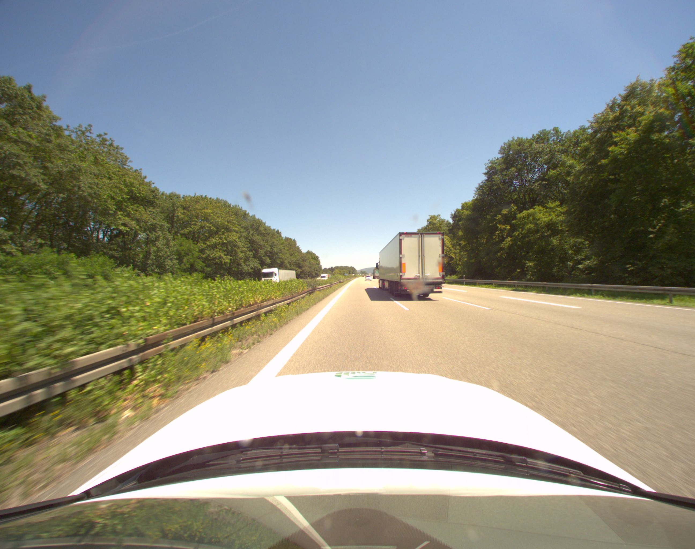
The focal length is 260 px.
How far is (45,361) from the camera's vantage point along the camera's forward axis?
7.72ft

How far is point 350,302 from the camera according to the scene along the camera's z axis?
1469cm

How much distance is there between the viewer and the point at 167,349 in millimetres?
3789

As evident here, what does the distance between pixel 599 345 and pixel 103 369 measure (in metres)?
8.31

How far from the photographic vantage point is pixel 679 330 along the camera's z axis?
21.7ft

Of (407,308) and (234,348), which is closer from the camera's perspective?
(234,348)

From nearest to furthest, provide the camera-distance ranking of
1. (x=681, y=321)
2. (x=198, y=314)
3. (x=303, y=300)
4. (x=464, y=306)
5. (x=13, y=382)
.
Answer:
1. (x=13, y=382)
2. (x=198, y=314)
3. (x=681, y=321)
4. (x=464, y=306)
5. (x=303, y=300)

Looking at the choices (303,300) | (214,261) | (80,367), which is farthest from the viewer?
(214,261)

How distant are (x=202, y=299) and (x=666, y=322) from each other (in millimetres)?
12505

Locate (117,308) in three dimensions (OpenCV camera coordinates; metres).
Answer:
(-2.97, 0.45, 3.29)

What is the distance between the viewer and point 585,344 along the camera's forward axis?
5463mm

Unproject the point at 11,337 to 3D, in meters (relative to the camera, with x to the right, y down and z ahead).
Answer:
(-2.79, 0.52, 2.13)

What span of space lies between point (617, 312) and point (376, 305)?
9.27 m

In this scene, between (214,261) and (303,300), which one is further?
(214,261)

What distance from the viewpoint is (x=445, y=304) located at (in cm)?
1336

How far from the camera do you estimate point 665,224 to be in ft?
60.0

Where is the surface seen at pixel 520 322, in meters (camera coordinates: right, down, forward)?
(5.16, 1.51, 7.99)

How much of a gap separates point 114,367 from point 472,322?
826cm

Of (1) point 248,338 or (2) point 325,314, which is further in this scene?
(2) point 325,314

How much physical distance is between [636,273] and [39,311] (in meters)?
29.0

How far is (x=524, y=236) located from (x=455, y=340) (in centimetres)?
3068

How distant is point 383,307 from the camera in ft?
40.1

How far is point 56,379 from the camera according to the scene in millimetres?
2558
